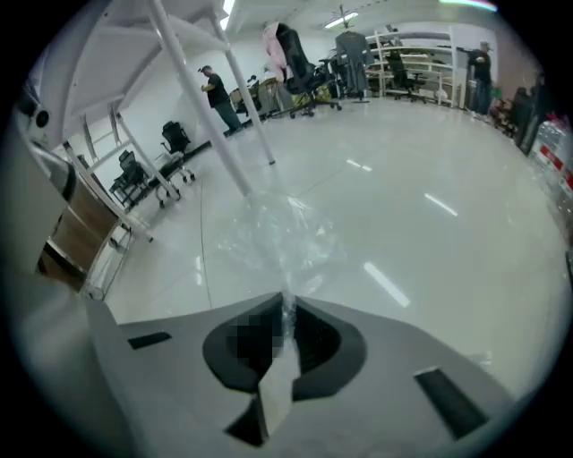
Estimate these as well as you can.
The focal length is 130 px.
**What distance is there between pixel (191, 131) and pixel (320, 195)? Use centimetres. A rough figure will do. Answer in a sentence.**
A straight line from pixel (191, 131) to pixel (320, 195) would be 405cm long.

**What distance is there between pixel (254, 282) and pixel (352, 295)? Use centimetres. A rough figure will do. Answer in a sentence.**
A straight line from pixel (254, 282) to pixel (352, 295) would be 17cm long.

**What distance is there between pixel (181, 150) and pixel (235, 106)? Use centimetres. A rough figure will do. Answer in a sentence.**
A straight line from pixel (181, 150) to pixel (235, 106) would be 161cm long.

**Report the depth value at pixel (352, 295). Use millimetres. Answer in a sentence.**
The depth of pixel (352, 295) is 182mm.

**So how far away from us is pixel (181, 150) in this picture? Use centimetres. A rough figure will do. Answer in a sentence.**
From the viewpoint of this photo, pixel (181, 150) is 238cm away.

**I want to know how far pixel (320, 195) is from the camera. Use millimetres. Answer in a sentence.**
Measured from the camera, pixel (320, 195) is 347mm away.

